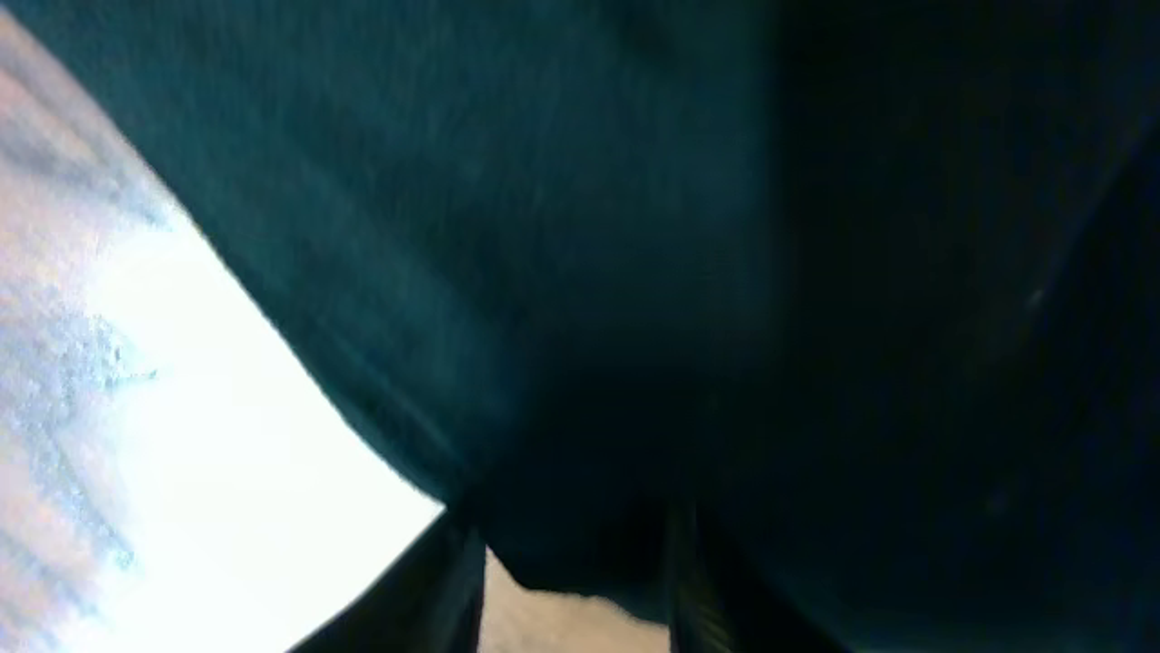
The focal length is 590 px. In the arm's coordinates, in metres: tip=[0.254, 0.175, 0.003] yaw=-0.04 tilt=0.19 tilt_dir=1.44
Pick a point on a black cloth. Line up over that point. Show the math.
Black cloth: at (635, 236)
Where the gripper would land: (573, 497)
Offset right in the image ≈ 0.009 m
Offset up in the image ≈ 0.048 m
Image right, in the arm's axes = (cos(yaw), sin(yaw)) = (cos(-0.04), sin(-0.04)) = (0.999, -0.040)
Image up, in the arm's axes = (-sin(yaw), cos(yaw)) = (0.040, 0.999)
Move = offset right · image right + offset up · image up = 0.009 · (0.999, -0.040) + 0.048 · (0.040, 0.999) = (0.011, 0.048) m
Goal = tip + move = (0.254, 0.175) + (0.011, 0.048) = (0.265, 0.223) m
Distance to move = √(0.011² + 0.048²) = 0.049 m
Lined up before the move (within 0.02 m)? 0.049 ≥ 0.02, so no
